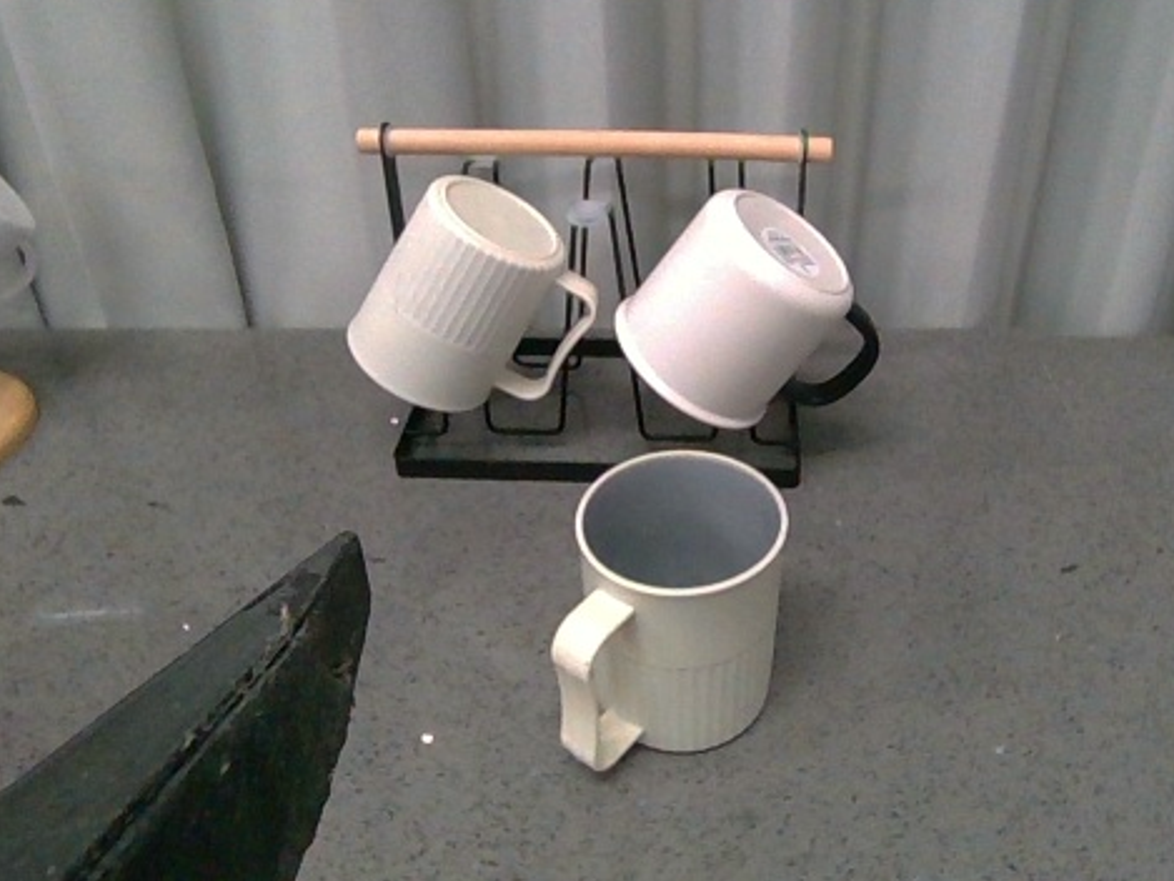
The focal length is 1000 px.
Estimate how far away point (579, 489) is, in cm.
55.2
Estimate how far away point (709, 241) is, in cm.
47.3
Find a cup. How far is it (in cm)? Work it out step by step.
Pixel: (667, 646)
Endpoints: (651, 745), (685, 452)
Apparent span = √((685 − 651)² + (745 − 452)²) = 295 px
True span ≈ 11.9 cm
Depth = focal length × true span ÷ apparent span = 1000 × 11.9 ÷ 295 = 40.3 cm
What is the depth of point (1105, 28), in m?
0.635
